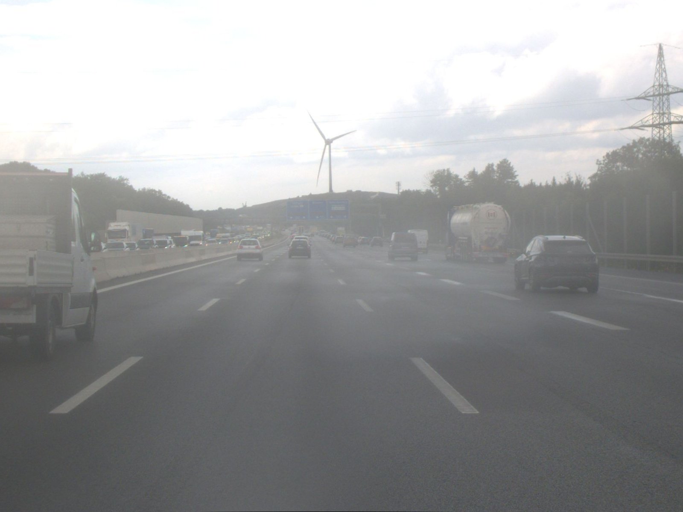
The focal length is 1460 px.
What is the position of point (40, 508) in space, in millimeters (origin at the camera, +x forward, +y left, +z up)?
(7995, 1649, -1377)

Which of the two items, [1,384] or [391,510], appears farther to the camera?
[1,384]

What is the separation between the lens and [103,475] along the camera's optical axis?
9.15 m

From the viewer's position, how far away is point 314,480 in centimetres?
896

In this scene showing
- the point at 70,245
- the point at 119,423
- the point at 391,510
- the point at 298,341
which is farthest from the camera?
the point at 298,341

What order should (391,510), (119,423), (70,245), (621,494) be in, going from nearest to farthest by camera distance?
(391,510), (621,494), (119,423), (70,245)

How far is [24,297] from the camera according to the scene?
15257mm

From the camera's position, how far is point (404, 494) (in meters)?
8.64

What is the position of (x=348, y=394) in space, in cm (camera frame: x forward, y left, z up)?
(1378, -7, -129)

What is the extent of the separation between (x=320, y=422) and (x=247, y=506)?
3.85 metres

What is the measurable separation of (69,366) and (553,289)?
952 inches

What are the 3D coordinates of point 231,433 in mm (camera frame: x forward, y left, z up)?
(10968, 827, -1324)

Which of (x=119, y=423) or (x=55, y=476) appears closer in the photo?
(x=55, y=476)

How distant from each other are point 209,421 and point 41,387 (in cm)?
315

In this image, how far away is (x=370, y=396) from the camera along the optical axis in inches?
539

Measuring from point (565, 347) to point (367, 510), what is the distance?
12.2 m

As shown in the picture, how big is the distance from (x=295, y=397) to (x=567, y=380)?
3382 millimetres

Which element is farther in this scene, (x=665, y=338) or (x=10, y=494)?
(x=665, y=338)

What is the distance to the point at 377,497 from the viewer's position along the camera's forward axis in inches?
332

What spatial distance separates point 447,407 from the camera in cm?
1296

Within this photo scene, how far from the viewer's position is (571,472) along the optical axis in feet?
30.2

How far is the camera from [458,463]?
964cm

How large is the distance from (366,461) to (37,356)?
7.44 metres
